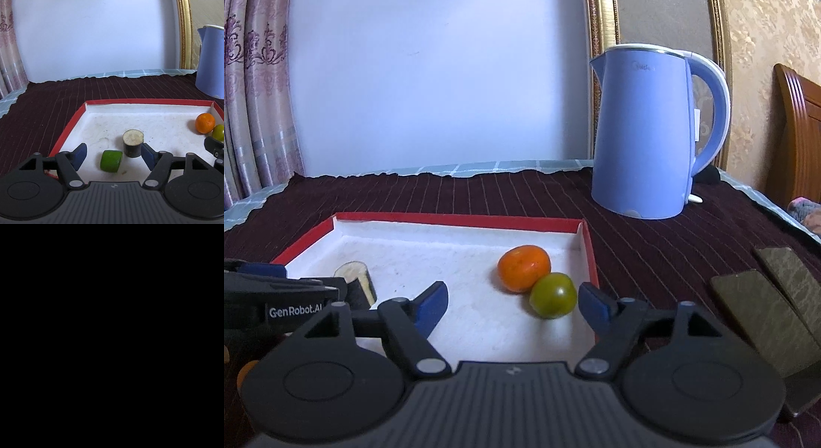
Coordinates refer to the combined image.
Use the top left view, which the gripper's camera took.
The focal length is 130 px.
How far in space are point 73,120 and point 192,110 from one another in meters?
0.266

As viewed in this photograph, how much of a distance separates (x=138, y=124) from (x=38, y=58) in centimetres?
99.0

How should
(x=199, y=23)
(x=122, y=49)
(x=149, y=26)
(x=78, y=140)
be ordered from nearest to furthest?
1. (x=78, y=140)
2. (x=199, y=23)
3. (x=149, y=26)
4. (x=122, y=49)

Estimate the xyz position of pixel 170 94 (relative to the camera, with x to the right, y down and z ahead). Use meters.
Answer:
(0.174, -0.052, 0.353)

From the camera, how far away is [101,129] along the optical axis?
10.35 inches

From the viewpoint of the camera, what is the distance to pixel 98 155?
211 mm

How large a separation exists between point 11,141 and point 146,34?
2.737ft

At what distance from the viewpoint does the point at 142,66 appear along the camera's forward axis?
791mm

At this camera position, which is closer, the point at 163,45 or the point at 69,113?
the point at 69,113

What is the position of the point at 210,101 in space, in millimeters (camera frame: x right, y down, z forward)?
(232, -26, 240)

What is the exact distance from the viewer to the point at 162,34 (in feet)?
2.105

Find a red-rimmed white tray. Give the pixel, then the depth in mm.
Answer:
[150,102], 274 mm

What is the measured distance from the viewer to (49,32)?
727 millimetres

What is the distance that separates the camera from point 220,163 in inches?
2.92

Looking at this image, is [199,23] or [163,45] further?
[163,45]

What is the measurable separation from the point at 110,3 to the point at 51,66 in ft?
2.070

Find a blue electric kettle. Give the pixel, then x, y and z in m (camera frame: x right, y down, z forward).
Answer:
(219, 62), at (0.322, -0.153, 0.267)

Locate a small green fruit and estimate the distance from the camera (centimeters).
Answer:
(219, 133), 17.2 centimeters

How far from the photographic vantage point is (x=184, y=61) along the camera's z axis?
23.71 inches

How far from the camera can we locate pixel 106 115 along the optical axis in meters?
0.297
